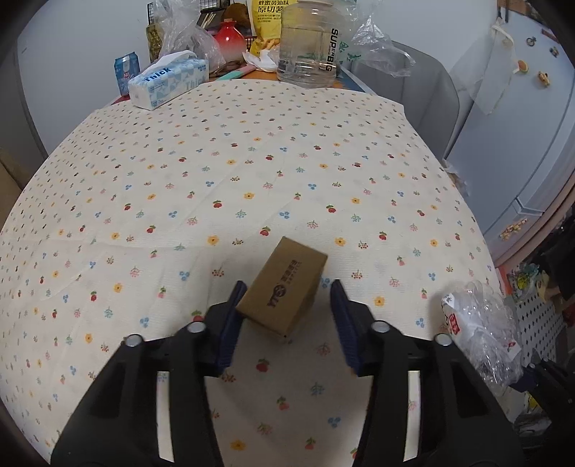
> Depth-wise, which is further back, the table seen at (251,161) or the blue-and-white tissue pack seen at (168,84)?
the blue-and-white tissue pack
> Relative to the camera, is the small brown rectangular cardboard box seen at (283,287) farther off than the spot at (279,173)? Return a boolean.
false
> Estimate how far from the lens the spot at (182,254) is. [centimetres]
13.9 centimeters
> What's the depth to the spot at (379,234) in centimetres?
16.2 centimeters
